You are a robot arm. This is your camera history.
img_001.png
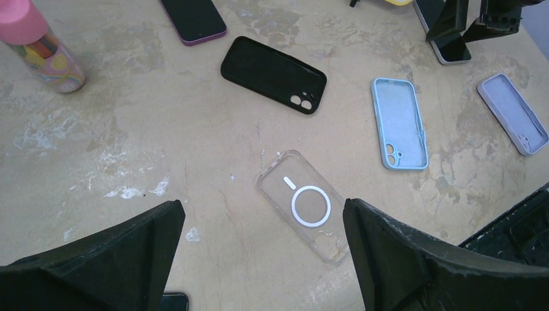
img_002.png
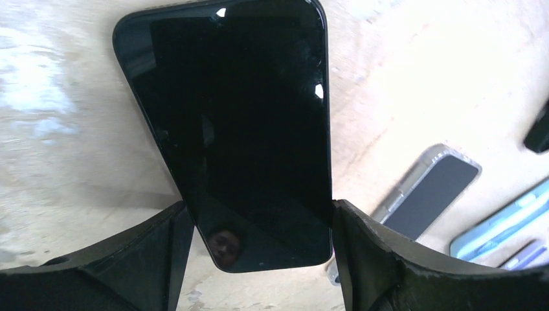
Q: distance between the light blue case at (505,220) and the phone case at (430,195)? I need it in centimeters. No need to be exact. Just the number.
20
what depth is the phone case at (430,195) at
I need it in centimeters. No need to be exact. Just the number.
22
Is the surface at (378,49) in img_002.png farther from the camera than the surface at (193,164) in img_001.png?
no
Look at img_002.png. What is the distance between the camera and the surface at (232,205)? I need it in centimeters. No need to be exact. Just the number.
13
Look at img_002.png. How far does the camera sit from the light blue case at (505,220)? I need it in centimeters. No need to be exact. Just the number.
33
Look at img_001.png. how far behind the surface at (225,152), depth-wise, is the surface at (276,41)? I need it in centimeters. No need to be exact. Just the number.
7
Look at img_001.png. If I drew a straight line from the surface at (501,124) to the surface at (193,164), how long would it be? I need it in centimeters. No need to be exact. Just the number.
53
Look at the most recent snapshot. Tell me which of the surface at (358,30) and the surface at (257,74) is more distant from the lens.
surface at (358,30)
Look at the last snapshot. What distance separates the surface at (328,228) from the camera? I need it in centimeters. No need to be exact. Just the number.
15
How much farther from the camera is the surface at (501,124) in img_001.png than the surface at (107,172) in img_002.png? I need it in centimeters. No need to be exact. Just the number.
37
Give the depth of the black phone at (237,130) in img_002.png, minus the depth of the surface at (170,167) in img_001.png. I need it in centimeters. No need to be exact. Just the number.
-23
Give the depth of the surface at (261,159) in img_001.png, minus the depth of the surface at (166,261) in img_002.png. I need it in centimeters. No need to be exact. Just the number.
27
